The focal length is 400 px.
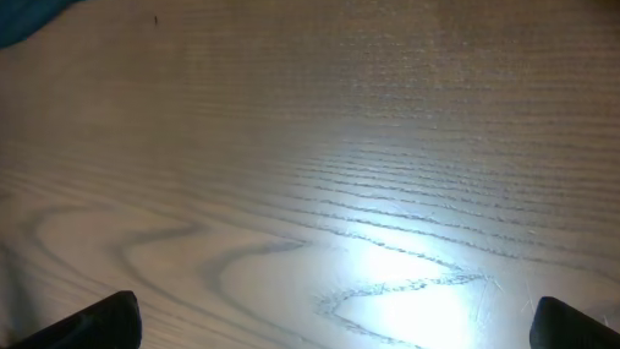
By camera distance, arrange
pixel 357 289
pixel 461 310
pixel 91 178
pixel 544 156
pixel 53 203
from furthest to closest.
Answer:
pixel 53 203
pixel 91 178
pixel 357 289
pixel 461 310
pixel 544 156

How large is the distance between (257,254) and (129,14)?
188mm

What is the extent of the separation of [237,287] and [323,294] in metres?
0.070

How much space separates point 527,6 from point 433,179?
97 millimetres

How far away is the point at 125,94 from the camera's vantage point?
0.984 feet

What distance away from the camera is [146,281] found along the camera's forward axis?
33.9cm

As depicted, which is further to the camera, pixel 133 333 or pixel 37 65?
pixel 37 65

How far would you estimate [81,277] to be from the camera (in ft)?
1.230

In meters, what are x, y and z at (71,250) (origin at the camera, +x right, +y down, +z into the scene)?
(-0.215, 0.069, 0.371)

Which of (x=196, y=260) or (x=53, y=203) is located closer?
(x=196, y=260)

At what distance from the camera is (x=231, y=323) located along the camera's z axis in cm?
31.1

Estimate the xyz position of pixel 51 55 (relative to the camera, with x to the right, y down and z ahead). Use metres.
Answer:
(-0.200, -0.092, 0.322)

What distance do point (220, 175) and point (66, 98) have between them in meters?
0.151

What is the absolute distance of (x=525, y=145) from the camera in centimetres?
19.6

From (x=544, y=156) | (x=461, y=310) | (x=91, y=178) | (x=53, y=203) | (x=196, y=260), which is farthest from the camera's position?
(x=53, y=203)

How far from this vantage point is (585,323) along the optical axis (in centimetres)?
7.4

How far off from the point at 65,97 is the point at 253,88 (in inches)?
6.84

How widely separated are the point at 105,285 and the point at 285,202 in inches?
8.23

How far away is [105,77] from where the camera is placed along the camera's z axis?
0.996 feet

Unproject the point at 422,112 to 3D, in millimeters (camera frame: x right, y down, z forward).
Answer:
(62, -34, 214)

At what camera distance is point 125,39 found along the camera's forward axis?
28.8 cm

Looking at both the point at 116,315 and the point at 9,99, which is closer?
the point at 116,315

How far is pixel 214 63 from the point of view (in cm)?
26.2
